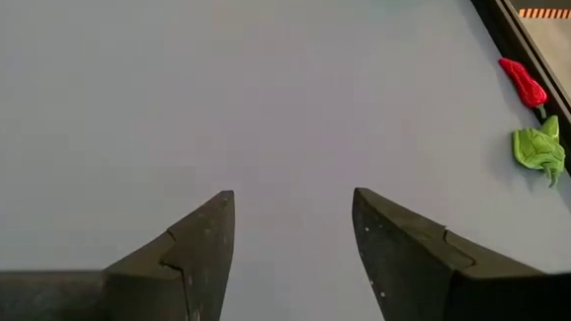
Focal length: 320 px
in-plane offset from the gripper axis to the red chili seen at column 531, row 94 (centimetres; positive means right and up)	22.8, 0.6
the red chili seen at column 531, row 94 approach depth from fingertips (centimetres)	18.3
